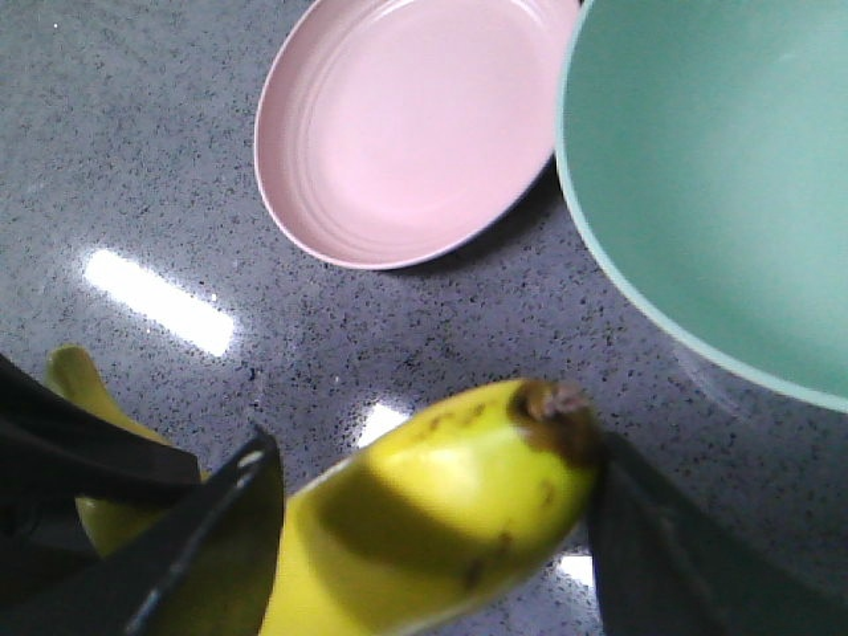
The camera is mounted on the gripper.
### Gripper vs the pink plate at (407, 113) in the camera picture: move up or move down to point straight at it? Return JSON.
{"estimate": "up"}

### Tell me how to nudge the arm so it's aiming right at the banana at (440, 516). [cm] Return JSON. Count right and down as positive.
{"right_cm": 0.1, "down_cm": 0.0}

### The green bowl at (702, 151) is the target. How far do I shift sideways and vertically to align, in cm? Return JSON. Use signs: + is right and down.
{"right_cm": 10.8, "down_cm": -3.7}

### The green bowl at (702, 151): still ahead of the fingertips after they advance 6.7 cm in the direction they face? Return JSON.
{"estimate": true}

